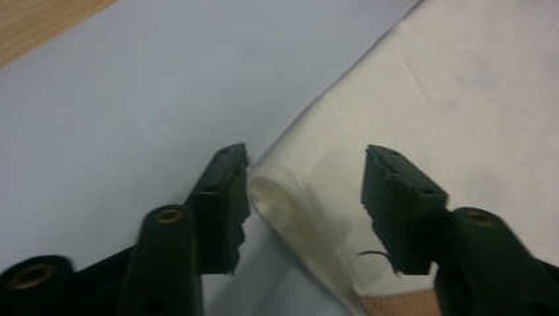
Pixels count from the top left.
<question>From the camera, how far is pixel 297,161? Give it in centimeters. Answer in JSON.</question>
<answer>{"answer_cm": 14.6}</answer>
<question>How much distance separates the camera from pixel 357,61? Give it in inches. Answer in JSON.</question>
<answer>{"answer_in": 6.9}</answer>
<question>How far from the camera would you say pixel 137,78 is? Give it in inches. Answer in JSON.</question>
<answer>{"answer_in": 6.5}</answer>
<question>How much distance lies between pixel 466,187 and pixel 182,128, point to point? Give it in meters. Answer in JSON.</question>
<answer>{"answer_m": 0.149}</answer>
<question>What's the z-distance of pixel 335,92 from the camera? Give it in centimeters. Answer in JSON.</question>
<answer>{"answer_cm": 16.5}</answer>
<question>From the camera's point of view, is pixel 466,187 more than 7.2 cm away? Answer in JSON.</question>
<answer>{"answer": true}</answer>
